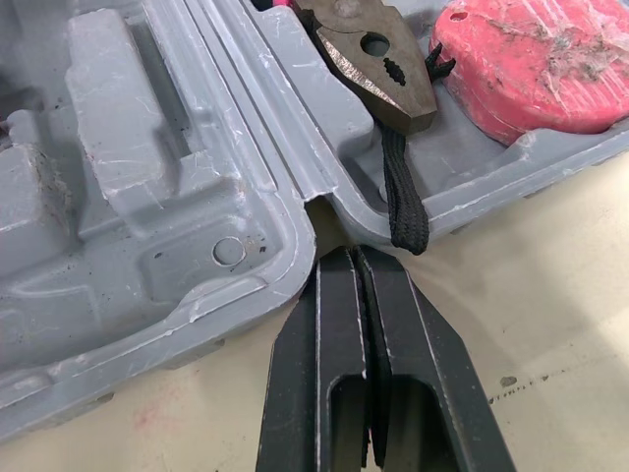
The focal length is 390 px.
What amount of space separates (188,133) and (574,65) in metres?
0.11

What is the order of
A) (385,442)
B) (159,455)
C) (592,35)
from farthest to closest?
(592,35)
(159,455)
(385,442)

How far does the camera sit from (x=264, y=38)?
0.11 metres

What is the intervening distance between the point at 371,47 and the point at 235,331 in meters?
0.09

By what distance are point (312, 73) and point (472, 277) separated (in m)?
0.07

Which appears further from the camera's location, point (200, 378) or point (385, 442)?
point (200, 378)

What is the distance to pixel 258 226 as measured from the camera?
0.10m

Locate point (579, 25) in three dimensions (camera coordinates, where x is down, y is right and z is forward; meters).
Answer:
(-0.061, 0.077, 0.109)

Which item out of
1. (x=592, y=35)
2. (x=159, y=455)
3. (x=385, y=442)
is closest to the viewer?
(x=385, y=442)

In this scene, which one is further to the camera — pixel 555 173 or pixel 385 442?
pixel 555 173

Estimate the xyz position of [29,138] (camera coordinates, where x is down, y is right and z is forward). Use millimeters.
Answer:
(-26, -74, 100)

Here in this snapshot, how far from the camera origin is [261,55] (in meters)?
0.11

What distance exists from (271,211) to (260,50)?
51 mm

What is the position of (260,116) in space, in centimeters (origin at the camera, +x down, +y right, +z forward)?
(-3.1, -1.4, 10.0)

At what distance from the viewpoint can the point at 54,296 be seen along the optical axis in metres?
0.09

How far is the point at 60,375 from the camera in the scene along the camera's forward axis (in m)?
0.07

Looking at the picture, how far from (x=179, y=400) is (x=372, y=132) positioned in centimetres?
8.4

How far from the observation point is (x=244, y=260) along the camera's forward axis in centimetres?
9.4

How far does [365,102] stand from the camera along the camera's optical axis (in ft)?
0.35

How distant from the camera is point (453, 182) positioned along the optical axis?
0.10 meters

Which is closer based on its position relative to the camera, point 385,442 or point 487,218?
point 385,442

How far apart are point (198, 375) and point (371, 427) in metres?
0.04

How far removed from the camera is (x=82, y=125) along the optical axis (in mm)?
98
